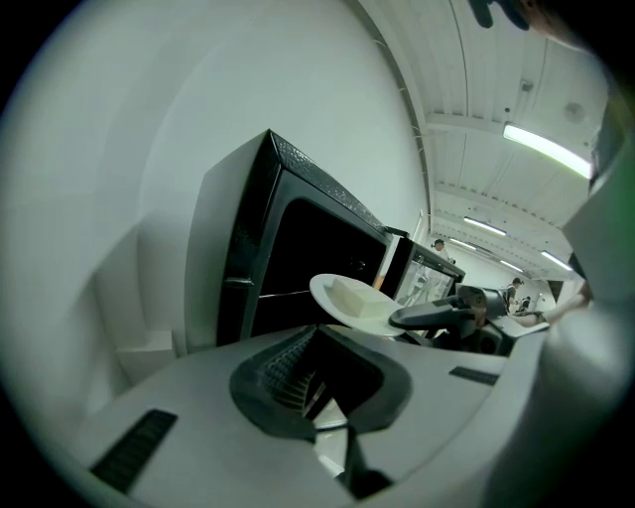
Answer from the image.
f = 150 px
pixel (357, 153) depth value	0.85 metres.
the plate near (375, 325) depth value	0.16 metres.
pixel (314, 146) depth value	0.62 metres.
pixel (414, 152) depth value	1.60 metres.
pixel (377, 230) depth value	0.27 metres.
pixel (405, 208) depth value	1.91 metres.
